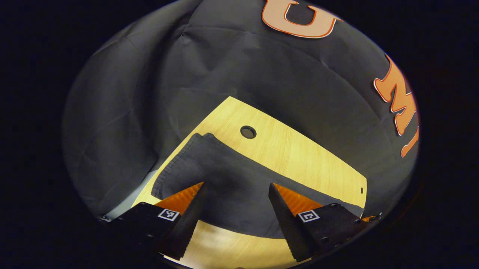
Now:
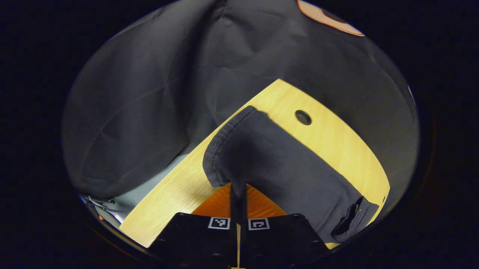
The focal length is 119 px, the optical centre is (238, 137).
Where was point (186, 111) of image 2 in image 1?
[151, 129]
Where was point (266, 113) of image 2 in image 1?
[213, 134]
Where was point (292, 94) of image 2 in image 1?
[240, 111]
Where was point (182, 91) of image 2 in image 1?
[145, 112]
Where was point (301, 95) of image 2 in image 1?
[248, 111]
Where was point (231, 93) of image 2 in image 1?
[189, 110]
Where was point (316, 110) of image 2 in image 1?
[262, 122]
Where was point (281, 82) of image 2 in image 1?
[232, 99]
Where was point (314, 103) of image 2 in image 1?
[261, 116]
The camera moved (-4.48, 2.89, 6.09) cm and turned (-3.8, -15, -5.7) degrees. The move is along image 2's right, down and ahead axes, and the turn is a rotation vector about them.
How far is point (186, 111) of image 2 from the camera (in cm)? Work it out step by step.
Match in image 1: (151, 129)
Lens distortion: too large to triangulate
Depth by eye ~ 54.4 cm
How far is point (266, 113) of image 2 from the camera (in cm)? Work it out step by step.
Match in image 1: (213, 134)
Lens distortion: small
Corrected for the turn = (213, 134) rotated by (3.8, 15, 5.7) degrees = (245, 125)
Shift in x = 245 - 266 = -21 px
Pixels from centre = 245 - 238 = 7 px
Depth = (focal length * move right - pixels from centre * move ahead) / shift = (119 * (-4.48) - 7 * 6.09) / (-21) = (-533.12 - 42.63) / (-21) = -575.75 / (-21) = 27.4 cm
